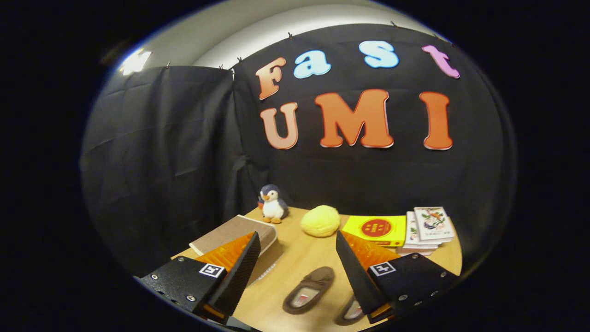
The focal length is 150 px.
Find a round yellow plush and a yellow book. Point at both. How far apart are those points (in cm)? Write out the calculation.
Round yellow plush: at (320, 220), depth: about 58.1 cm
Yellow book: at (375, 229), depth: about 50.3 cm
Offset in the image plane: about 21.8 cm
Depth offset = 58.1 - 50.3 = 7.8 cm
Distance = sqrt(offset in the image plane^2 + depth offset^2) = sqrt(21.8^2 + 7.8^2) = 23.2 cm
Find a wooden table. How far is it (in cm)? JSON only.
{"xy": [295, 255], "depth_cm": 50.1}
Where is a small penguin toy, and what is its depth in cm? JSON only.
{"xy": [273, 204], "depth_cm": 75.8}
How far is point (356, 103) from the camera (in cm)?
61.4
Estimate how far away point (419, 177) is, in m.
0.548
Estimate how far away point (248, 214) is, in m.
0.861
